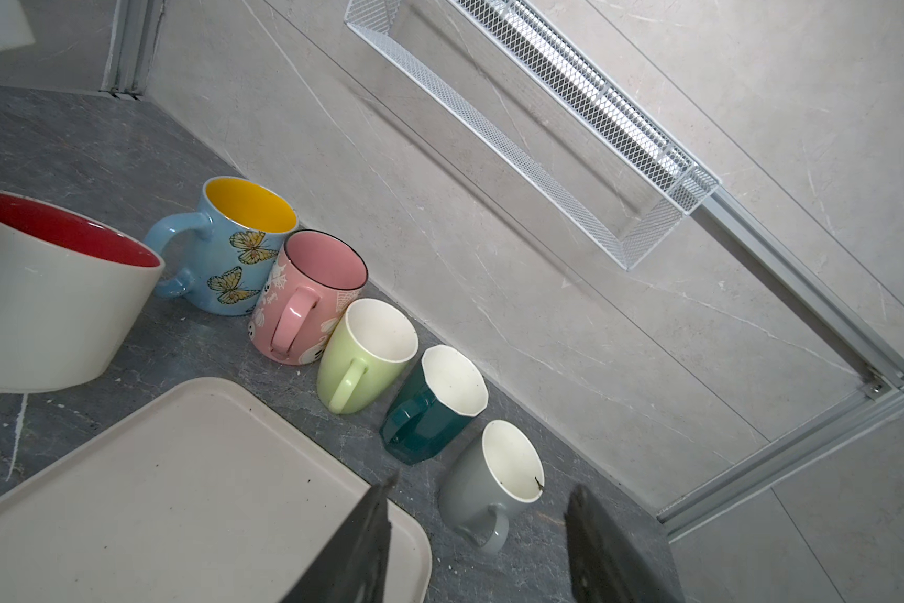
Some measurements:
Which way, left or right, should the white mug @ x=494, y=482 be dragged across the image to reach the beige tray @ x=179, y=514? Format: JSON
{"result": "left"}
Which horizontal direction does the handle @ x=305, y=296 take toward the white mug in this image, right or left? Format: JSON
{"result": "right"}
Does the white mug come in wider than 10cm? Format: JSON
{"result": false}
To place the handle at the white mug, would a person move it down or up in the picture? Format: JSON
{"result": "down"}
